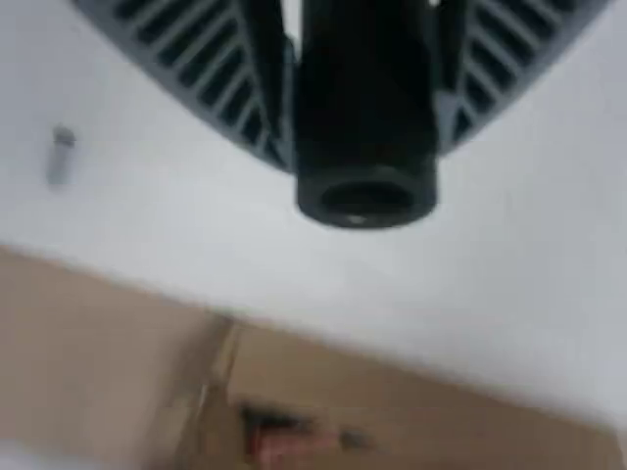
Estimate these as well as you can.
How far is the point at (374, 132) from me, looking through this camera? ~2.9 in.
